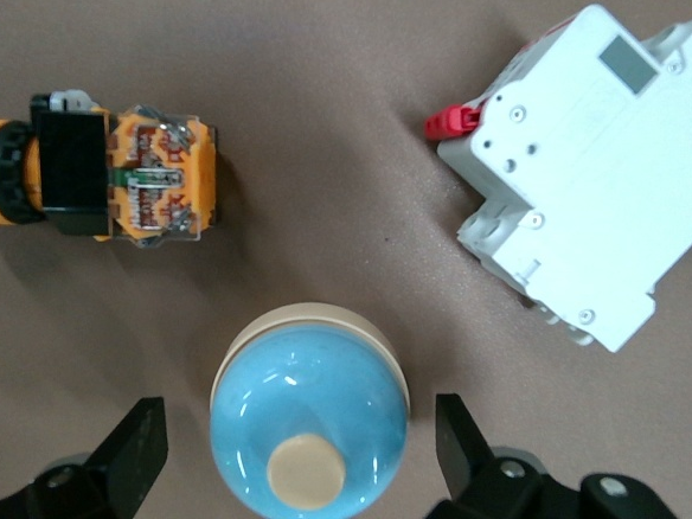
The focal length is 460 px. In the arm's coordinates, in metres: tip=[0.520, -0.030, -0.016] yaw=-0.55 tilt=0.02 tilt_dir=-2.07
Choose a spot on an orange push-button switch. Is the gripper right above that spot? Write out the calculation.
Orange push-button switch: at (91, 175)
Going straight down, the gripper lands at: (300, 403)
Offset right in the picture ≈ -0.049 m
Offset up in the picture ≈ 0.082 m
Picture right, in the arm's axes = (cos(yaw), sin(yaw)) = (cos(-0.55), sin(-0.55)) = (0.853, -0.523)
Picture up, in the arm's axes = (-sin(yaw), cos(yaw)) = (0.523, 0.853)
Move = offset right × picture right + offset up × picture up = -0.049 × (0.853, -0.523) + 0.082 × (0.523, 0.853) = (0.001, 0.096) m
New position = tip + move = (0.520, -0.030) + (0.001, 0.096) = (0.521, 0.066) m
Distance to move = √(0.001² + 0.096²) = 0.096 m
Lined up (within 0.02 m)? 0.096 ≥ 0.02, so no
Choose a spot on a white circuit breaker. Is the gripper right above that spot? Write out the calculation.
White circuit breaker: at (576, 175)
Going straight down, the gripper lands at: (300, 403)
Offset right in the picture ≈ 0.072 m
Offset up in the picture ≈ 0.080 m
Picture right, in the arm's axes = (cos(yaw), sin(yaw)) = (cos(-0.55), sin(-0.55)) = (0.853, -0.523)
Picture up, in the arm's axes = (-sin(yaw), cos(yaw)) = (0.523, 0.853)
Move = offset right × picture right + offset up × picture up = 0.072 × (0.853, -0.523) + 0.080 × (0.523, 0.853) = (0.103, 0.031) m
New position = tip + move = (0.520, -0.030) + (0.103, 0.031) = (0.623, 0.001) m
Distance to move = √(0.103² + 0.031²) = 0.108 m
Lined up (within 0.02 m)? 0.108 ≥ 0.02, so no
